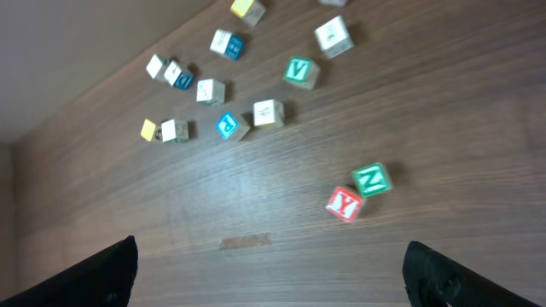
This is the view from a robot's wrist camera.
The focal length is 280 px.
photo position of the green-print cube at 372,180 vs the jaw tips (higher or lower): Higher.
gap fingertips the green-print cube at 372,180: 22.1 centimetres.
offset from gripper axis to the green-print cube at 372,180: 10.5 centimetres right, 7.4 centimetres down.
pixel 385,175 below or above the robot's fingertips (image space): Above.
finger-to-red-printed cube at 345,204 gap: 22.2 centimetres.
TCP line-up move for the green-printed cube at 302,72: 3.7 centimetres right, 2.1 centimetres up.
